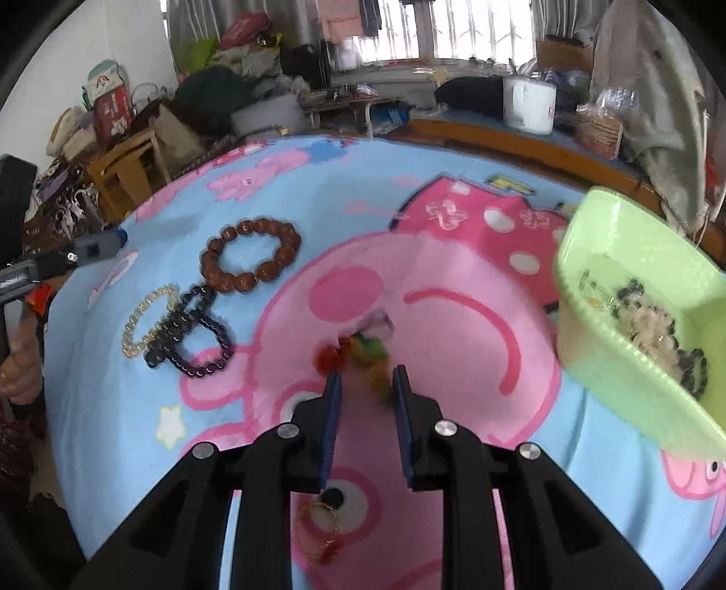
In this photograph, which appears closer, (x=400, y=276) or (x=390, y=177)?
(x=400, y=276)

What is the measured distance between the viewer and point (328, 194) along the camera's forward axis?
264mm

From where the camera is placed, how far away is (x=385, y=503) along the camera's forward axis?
3.55 inches

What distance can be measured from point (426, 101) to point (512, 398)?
203.7 cm

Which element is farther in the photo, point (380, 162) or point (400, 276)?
point (380, 162)

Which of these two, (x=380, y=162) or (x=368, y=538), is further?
(x=380, y=162)

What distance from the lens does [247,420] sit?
0.120 m

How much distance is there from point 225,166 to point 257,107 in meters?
1.230

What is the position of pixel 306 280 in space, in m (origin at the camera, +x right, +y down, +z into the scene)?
(-0.039, -0.019, 0.181)

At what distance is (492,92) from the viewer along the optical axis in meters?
0.337

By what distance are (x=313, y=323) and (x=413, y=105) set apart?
2.015 m

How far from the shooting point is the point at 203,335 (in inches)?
6.28

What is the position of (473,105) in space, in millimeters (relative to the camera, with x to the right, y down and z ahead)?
(198, -376, 386)

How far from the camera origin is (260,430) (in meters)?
0.116

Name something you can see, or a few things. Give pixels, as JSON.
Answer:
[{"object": "thin red-gold chain", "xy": [325, 531]}, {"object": "gold bracelet", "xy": [145, 320]}, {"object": "blurred multicoloured bracelet", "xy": [363, 351]}, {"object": "brown wooden bead bracelet", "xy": [252, 261]}, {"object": "dark bead bracelet", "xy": [193, 333]}, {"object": "green bin", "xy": [635, 290]}]

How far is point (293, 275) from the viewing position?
0.186 metres

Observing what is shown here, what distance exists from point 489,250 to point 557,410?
0.387 ft

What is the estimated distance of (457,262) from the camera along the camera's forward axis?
17.3cm
